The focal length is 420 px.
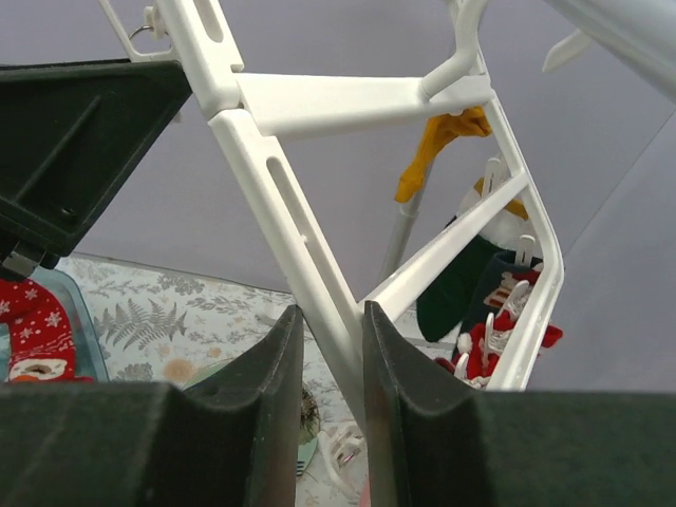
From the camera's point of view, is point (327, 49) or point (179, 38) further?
point (327, 49)

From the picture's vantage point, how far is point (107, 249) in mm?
747

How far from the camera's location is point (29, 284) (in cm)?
58.7

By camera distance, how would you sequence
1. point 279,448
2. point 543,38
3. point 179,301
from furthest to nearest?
point 179,301
point 543,38
point 279,448

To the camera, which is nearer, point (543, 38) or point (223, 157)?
point (543, 38)

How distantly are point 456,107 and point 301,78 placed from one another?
0.487ft

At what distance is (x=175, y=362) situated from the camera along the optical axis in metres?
0.610

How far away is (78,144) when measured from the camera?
0.154 metres

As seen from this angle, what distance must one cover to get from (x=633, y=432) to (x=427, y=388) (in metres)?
0.044

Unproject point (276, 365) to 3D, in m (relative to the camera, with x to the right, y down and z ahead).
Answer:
(-0.013, 0.023, 0.087)

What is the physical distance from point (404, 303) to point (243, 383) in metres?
0.109

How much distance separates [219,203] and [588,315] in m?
0.569

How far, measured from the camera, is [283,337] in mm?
105

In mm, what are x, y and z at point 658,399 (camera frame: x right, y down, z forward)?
(26, 11, 33)

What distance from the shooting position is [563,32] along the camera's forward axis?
1.496ft

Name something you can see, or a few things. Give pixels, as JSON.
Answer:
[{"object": "dark sock", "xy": [456, 288]}, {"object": "slanted hanger bar", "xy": [297, 255]}]

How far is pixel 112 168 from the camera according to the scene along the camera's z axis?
6.35 inches

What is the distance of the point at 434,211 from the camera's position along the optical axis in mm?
634
